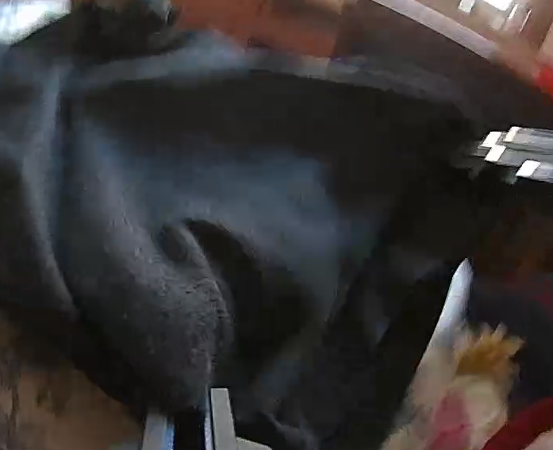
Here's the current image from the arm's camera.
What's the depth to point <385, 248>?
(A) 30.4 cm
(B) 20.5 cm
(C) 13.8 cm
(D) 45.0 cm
B
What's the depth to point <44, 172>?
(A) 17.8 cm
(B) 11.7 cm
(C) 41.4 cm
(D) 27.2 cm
A
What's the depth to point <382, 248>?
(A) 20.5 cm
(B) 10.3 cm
A
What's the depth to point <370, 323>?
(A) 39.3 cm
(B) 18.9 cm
B
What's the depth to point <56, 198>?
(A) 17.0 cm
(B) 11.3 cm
A
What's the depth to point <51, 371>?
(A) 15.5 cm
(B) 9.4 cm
A
